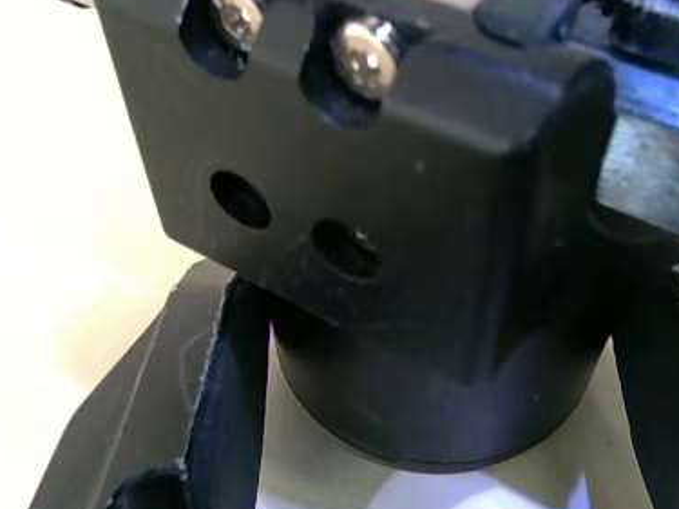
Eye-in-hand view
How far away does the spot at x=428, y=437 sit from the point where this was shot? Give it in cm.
~8.0 cm
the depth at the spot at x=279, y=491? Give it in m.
~0.093 m
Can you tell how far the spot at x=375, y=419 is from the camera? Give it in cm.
~8.1 cm
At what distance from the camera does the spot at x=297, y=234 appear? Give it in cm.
~5.9 cm
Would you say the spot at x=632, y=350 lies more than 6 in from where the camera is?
no
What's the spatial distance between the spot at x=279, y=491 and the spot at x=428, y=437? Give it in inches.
~0.9 in
